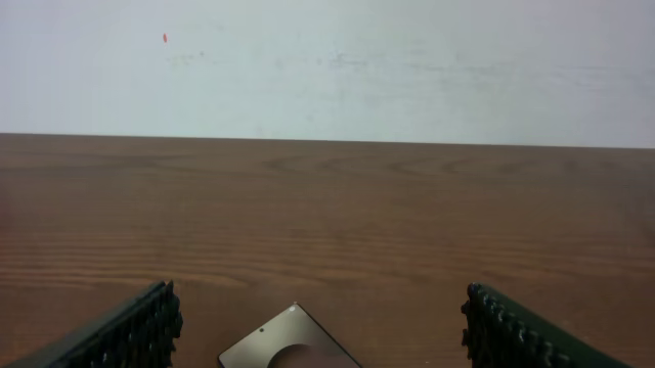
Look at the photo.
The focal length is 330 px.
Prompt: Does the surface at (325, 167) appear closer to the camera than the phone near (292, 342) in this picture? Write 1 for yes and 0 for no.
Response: 0

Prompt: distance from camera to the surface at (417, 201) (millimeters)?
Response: about 462 mm

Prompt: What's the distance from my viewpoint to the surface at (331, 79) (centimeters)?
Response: about 57.6 cm

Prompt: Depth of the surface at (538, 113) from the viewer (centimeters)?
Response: about 65.3 cm

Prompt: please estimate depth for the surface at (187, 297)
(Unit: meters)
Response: about 0.294 m

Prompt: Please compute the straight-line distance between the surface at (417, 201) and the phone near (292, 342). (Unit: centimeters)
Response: about 27.4 cm

